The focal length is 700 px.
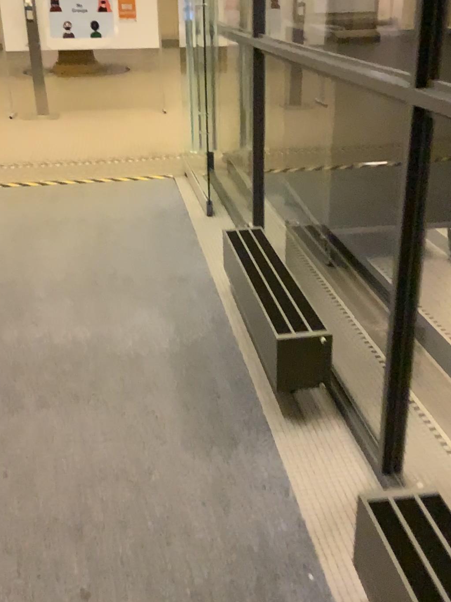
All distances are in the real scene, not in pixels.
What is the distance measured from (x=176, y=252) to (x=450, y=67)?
5.82ft

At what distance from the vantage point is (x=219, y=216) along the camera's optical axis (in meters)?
4.48

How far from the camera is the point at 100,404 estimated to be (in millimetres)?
2542

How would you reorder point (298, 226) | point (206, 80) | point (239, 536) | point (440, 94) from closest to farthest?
point (440, 94), point (239, 536), point (298, 226), point (206, 80)

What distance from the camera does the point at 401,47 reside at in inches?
161

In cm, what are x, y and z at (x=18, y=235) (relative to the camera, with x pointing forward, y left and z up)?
(429, 127, 40)

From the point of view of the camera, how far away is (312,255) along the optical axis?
3323 mm

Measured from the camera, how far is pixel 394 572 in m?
1.42

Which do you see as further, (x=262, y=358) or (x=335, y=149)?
(x=335, y=149)

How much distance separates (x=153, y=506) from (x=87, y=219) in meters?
2.83

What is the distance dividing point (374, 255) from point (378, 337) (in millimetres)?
1418

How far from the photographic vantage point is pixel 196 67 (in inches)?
172

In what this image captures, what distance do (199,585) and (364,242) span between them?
8.65 ft

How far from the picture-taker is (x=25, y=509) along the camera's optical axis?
202 cm

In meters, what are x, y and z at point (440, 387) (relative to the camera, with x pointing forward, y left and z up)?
(2.51, -0.77, -0.31)

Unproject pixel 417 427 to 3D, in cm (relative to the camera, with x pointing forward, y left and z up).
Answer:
(243, -67, -44)

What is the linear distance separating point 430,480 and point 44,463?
3.97 ft

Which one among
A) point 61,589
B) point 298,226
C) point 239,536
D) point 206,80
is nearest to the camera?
point 61,589

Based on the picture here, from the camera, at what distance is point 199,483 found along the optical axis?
2.13 metres

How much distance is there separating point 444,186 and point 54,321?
2057 millimetres

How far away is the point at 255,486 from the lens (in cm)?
210

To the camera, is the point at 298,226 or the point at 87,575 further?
the point at 298,226

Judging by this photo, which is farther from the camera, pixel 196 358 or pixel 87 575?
pixel 196 358
